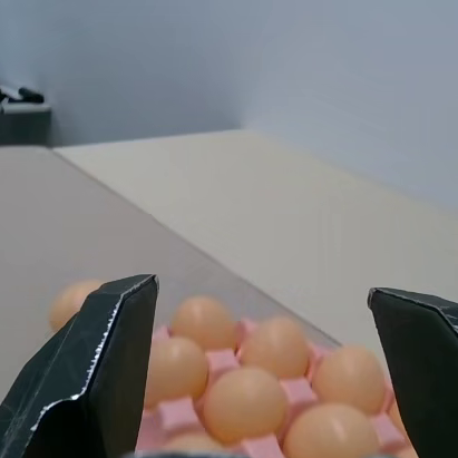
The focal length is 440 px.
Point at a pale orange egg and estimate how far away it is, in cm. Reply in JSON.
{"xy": [276, 348], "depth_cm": 25.2}
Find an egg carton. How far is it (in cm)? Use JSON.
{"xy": [172, 418], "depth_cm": 21.1}
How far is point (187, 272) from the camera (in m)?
0.391
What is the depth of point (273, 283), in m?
0.390
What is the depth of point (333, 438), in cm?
19.7
